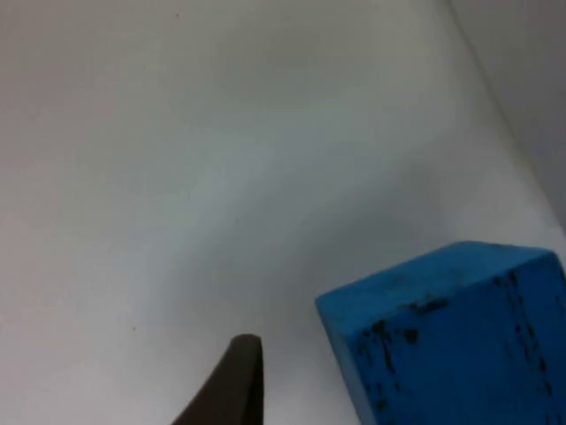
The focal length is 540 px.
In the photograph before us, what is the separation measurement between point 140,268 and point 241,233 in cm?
3.1

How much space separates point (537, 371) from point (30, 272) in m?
0.133

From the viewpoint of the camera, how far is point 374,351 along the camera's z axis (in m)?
0.113

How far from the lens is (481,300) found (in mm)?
115

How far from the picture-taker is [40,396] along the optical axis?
155 millimetres

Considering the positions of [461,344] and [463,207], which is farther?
[463,207]

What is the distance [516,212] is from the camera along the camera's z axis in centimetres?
17.0

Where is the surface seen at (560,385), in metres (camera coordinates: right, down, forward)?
(0.059, 0.034, 0.116)

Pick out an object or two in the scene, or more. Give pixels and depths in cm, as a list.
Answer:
- block (451, 340): 11.4 cm

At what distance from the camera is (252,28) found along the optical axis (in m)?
0.163

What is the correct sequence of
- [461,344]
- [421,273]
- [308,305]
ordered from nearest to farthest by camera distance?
[461,344] < [421,273] < [308,305]

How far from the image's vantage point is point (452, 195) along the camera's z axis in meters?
0.168

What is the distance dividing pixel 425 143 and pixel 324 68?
0.128 ft

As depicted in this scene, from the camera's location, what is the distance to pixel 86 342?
0.157 metres

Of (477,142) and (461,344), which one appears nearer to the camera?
(461,344)

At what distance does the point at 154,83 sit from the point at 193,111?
1.4cm

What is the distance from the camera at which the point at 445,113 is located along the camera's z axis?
16.8 cm

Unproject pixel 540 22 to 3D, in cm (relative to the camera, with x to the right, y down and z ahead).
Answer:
(8.1, -6.4, 17.0)
